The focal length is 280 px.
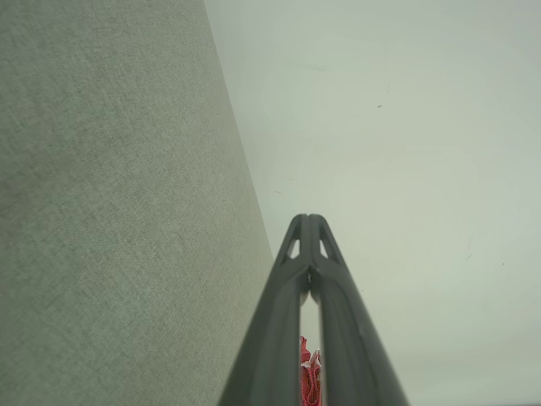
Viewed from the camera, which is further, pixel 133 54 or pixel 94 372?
pixel 133 54

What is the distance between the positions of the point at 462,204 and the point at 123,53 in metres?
0.637

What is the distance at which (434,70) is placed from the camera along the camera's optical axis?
460 millimetres

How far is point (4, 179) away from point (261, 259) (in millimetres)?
368

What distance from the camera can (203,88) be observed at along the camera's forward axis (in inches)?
12.52

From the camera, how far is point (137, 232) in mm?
188

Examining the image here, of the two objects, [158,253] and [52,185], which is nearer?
[52,185]

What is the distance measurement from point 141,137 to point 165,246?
80 millimetres

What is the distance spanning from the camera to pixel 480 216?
0.553 meters

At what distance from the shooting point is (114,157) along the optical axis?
6.95 inches

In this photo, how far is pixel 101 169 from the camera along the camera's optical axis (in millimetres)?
167

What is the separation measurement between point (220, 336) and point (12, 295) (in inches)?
7.62

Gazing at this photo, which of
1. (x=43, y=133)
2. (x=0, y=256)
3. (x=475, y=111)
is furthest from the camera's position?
(x=475, y=111)

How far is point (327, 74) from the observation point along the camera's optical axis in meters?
0.507

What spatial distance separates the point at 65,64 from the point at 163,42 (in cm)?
11.5

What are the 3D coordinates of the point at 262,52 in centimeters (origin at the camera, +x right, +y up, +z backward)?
(-1.4, 28.0, -51.8)

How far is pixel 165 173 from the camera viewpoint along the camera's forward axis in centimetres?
22.4

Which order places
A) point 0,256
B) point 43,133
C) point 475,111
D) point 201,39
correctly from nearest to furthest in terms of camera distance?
point 0,256
point 43,133
point 201,39
point 475,111

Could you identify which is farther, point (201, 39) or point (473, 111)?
point (473, 111)

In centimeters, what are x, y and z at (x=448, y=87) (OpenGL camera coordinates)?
(32.2, 21.1, -46.3)

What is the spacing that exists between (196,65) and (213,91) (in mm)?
47

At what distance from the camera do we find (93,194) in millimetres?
160

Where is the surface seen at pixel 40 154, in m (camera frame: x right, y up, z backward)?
(-0.108, 0.023, -0.136)
